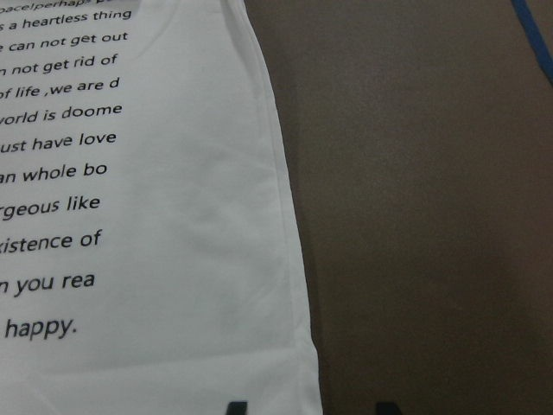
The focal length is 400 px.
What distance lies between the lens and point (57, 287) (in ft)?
0.670

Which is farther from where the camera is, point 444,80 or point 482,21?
point 482,21

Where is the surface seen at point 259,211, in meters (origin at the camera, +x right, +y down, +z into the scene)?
(-0.010, 0.003, 0.216)

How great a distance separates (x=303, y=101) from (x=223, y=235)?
0.334 ft

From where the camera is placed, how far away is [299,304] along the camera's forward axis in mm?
191

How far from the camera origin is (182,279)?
0.203m

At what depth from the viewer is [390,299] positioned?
0.632 ft

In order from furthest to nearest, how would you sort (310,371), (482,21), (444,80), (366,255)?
(482,21) > (444,80) > (366,255) > (310,371)

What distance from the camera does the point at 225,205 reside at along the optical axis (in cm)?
22.0

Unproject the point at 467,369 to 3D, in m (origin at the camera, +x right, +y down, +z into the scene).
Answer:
(0.084, 0.072, 0.177)

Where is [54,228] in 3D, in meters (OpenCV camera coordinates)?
(-0.122, 0.012, 0.219)

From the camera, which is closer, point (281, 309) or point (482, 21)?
point (281, 309)

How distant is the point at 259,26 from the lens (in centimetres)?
28.7

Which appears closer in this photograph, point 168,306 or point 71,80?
point 168,306

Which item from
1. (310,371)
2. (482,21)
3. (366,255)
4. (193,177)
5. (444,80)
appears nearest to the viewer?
(310,371)

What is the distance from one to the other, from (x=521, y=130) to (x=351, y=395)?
0.177 metres

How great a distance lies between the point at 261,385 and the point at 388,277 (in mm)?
79

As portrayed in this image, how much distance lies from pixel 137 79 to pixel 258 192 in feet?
0.398

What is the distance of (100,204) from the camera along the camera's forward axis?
8.86 inches

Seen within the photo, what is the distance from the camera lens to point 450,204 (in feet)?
0.700

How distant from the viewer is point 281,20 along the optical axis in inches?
11.34

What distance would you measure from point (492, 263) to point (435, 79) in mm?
123

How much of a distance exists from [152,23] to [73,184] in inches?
5.36
